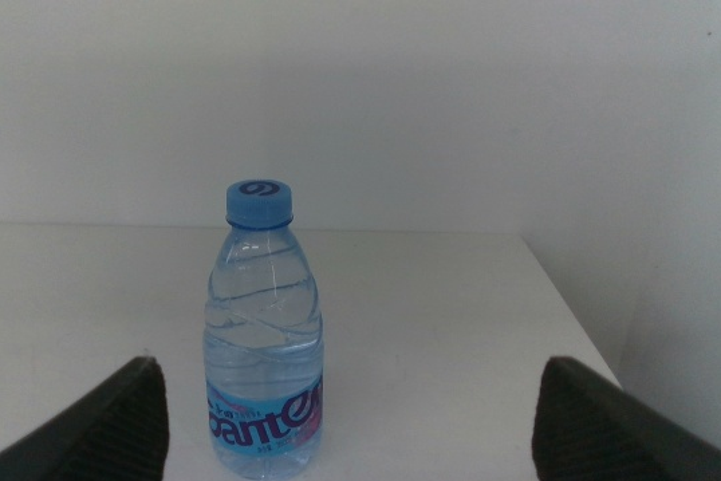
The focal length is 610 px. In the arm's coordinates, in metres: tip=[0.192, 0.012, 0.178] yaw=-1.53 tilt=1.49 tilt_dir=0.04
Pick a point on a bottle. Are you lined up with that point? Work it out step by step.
Bottle: at (261, 310)
Where the gripper would land if it went straight down: below the image
Offset right in the image ≈ -0.033 m
Offset up in the image ≈ 0.171 m
Image right, in the arm's axes = (cos(yaw), sin(yaw)) = (cos(-1.53), sin(-1.53)) = (0.041, -0.999)
Image up, in the arm's axes = (-sin(yaw), cos(yaw)) = (0.999, 0.041)
Move = offset right × image right + offset up × image up = -0.033 × (0.041, -0.999) + 0.171 × (0.999, 0.041) = (0.169, 0.040) m
Target = tip + move = (0.192, 0.012) + (0.169, 0.040) = (0.361, 0.052) m
Length of the move = √(0.169² + 0.040²) = 0.174 m
Lined up (within 0.02 m)? 0.174 ≥ 0.02, so no
